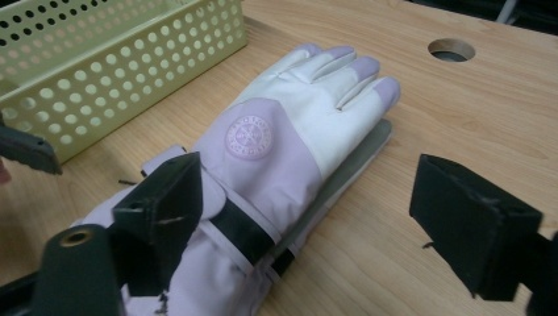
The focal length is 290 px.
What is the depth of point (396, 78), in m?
0.31
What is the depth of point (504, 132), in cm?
25.1
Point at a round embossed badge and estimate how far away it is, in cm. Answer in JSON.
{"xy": [249, 134], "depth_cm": 17.2}
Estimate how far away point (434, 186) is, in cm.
8.4
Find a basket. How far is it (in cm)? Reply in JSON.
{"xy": [99, 55], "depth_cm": 25.2}
